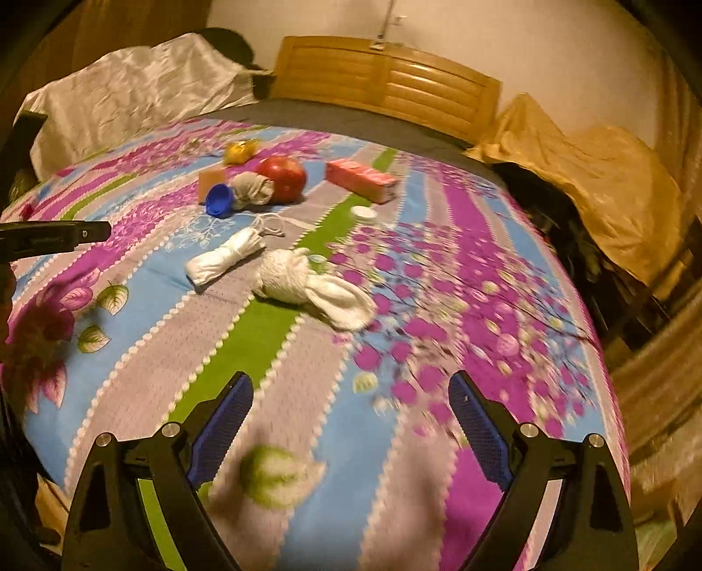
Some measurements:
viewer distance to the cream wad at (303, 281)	20.9 centimeters
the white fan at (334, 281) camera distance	white fan not found
